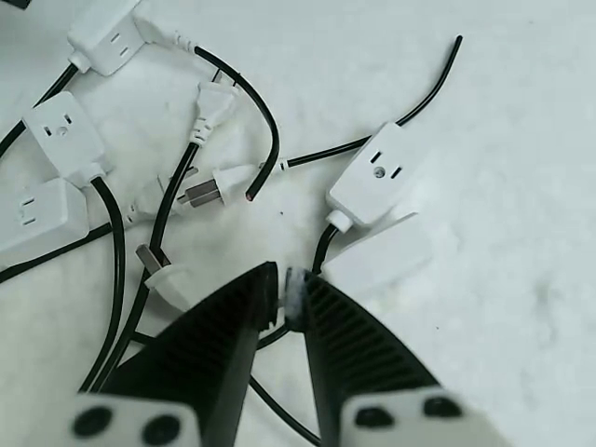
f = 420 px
1. For my depth test, please say which of point column 435, row 398 and point column 575, row 328 is the farther object.
Point column 575, row 328.
2. Need the closer of point column 439, row 175 and point column 555, row 396 to the camera.
Point column 555, row 396.
3. How far away does the white socket at column 377, row 177 sit from the point where this was shot? No need to be exact.
~20 centimeters.
4. Could you estimate how far point column 355, row 35 is from the camera? No need to be exact.
~25 centimeters.
